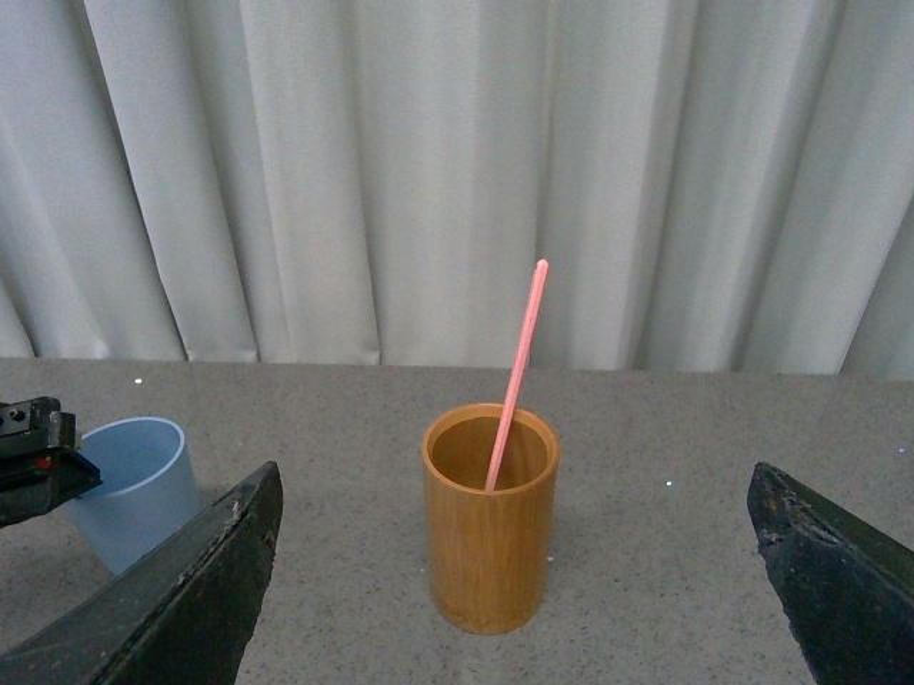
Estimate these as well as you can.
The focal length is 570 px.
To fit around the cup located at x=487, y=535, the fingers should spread 0.073 m.
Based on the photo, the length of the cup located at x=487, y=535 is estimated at 0.147 m.
